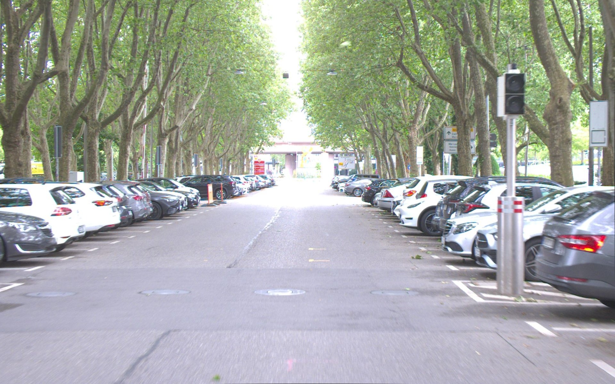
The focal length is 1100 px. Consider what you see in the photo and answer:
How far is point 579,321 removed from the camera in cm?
1183

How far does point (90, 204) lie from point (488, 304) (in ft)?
49.7

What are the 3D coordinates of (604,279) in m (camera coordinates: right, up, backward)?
(3.16, -0.96, -11.61)

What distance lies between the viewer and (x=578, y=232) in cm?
1197

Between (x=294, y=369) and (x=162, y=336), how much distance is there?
215cm

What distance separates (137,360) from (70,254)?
42.6 feet

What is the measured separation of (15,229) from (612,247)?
1097 cm

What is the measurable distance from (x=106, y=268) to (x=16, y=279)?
2093 millimetres

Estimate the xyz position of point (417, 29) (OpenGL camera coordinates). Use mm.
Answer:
(6251, 8779, -61197)

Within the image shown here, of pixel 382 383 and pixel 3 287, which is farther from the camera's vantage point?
pixel 3 287

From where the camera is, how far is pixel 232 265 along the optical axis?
19.1 meters

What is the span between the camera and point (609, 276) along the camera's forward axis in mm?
11552

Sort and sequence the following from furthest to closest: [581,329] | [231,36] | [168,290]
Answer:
[231,36] > [168,290] > [581,329]

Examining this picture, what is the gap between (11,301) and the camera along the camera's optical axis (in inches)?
547

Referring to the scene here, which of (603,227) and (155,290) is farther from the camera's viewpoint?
(155,290)

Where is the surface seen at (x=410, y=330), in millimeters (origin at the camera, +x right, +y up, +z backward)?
(1050, -1406, -10936)

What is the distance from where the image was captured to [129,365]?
8.79 metres

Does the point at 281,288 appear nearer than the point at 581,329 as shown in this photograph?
No

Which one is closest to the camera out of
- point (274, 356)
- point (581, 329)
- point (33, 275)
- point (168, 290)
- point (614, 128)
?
point (274, 356)

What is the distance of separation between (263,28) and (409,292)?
2208 inches

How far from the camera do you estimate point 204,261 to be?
65.3 ft

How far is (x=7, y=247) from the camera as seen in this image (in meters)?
17.4

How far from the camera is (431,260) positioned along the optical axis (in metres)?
20.2
